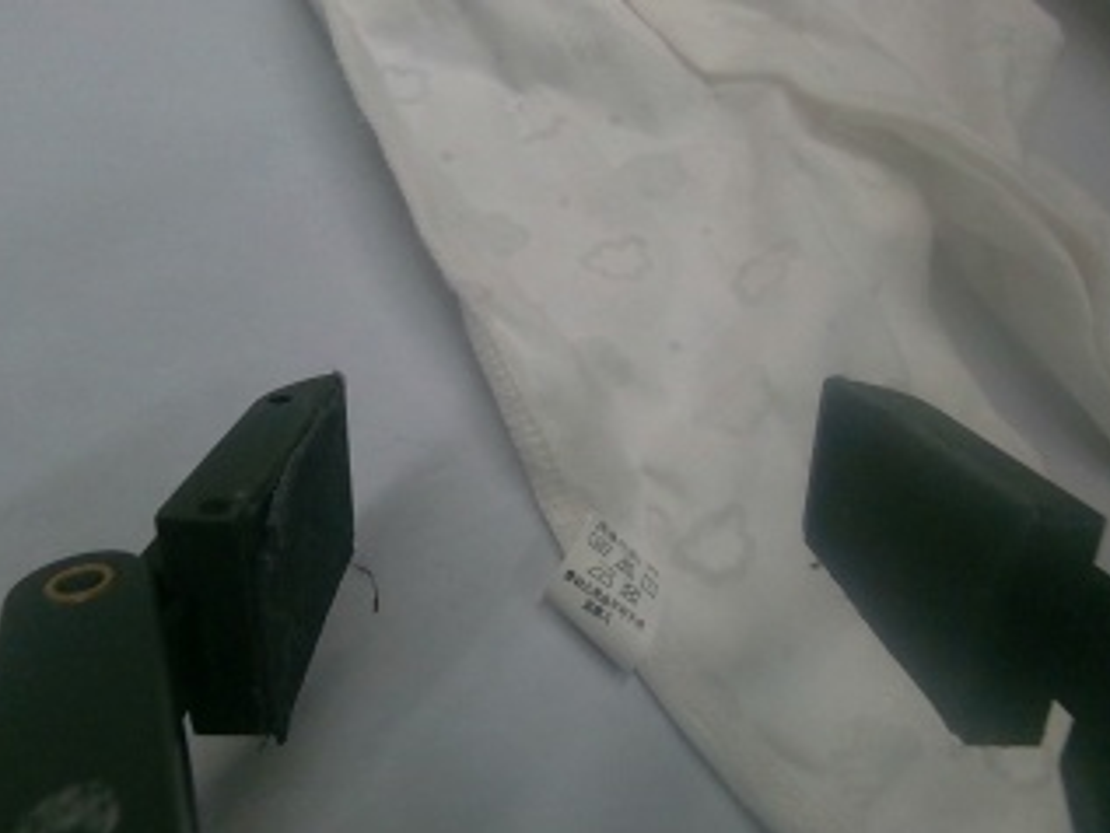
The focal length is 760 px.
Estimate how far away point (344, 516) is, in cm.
9.8
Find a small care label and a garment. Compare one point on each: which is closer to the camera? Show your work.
Small care label: pixel (604, 593), depth ≈ 13.2 cm
Garment: pixel (698, 169), depth ≈ 19.6 cm
Compare the depths: 13.2 < 19.6
Closer: small care label
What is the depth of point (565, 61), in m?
0.19
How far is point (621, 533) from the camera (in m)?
0.14
